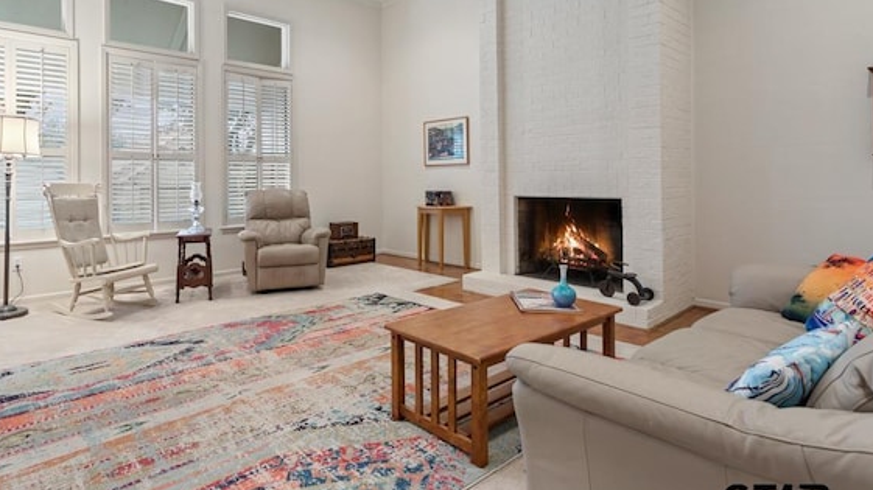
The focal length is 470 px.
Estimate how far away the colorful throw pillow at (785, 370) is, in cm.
110.5
